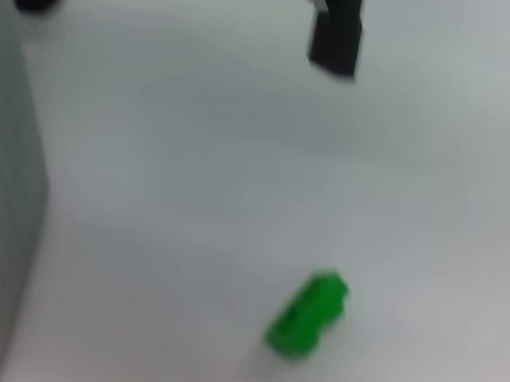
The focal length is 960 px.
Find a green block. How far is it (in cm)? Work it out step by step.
Pixel: (315, 308)
Edge pixels: (280, 353), (340, 278)
Size in pixels = sqrt((340 - 280)^2 + (353 - 278)^2) = 96 px
Real size ≈ 3.3 cm
Depth = focal length * real size / size in pixels = 960 * 3.3 / 96 = 33.0 cm
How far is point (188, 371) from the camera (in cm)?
33.3
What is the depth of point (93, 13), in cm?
45.0
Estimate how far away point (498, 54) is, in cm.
42.6
